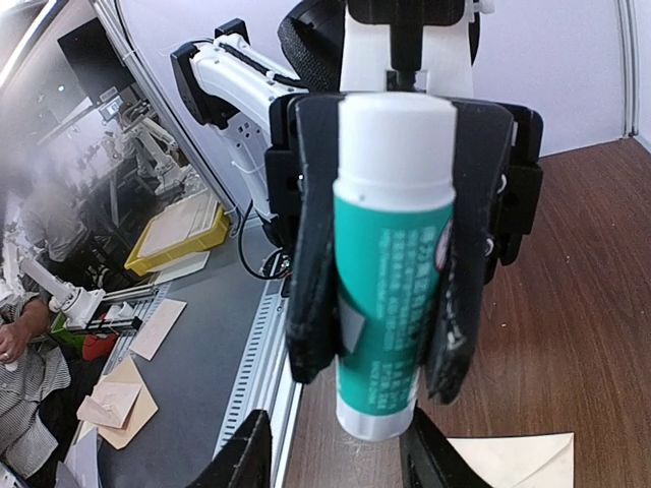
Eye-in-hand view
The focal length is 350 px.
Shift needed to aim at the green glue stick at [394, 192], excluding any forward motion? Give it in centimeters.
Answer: right 0.7, then up 7.4
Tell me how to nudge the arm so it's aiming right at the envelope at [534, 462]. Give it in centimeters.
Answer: right 21.4, then down 23.5
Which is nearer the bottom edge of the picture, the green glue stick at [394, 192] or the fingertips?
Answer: the fingertips
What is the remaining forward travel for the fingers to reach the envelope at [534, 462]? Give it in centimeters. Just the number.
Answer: 9.1
